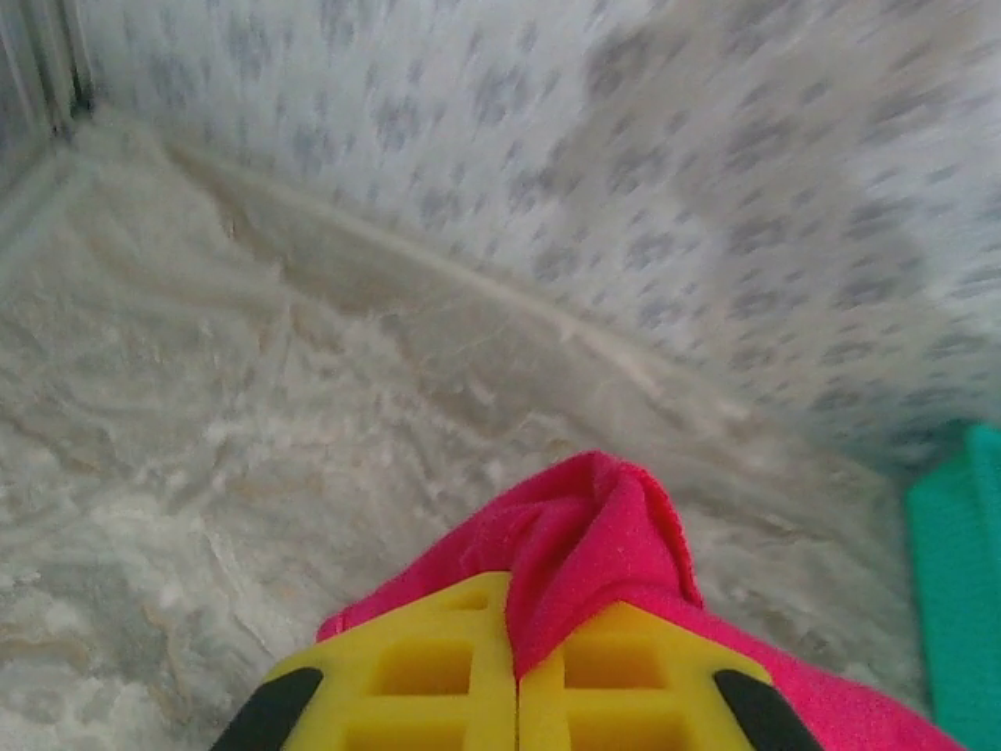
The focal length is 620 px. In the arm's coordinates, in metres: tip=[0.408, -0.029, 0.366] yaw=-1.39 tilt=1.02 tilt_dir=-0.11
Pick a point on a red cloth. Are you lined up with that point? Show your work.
Red cloth: at (599, 562)
Spot straight below the gripper: (516, 607)
Offset right in the image ≈ 0.003 m
Offset up in the image ≈ 0.004 m
Image right, in the arm's axes = (cos(yaw), sin(yaw)) = (cos(-1.39), sin(-1.39)) = (0.180, -0.984)
Image up, in the arm's axes = (-sin(yaw), cos(yaw)) = (0.984, 0.180)
Move = offset right · image right + offset up · image up = 0.003 · (0.180, -0.984) + 0.004 · (0.984, 0.180) = (0.004, -0.002) m
Target = tip + move = (0.408, -0.029) + (0.004, -0.002) = (0.412, -0.031) m
Length of the move = √(0.004² + (-0.002)²) = 0.004 m
Lined up (within 0.02 m)? 0.004 < 0.02, so yes
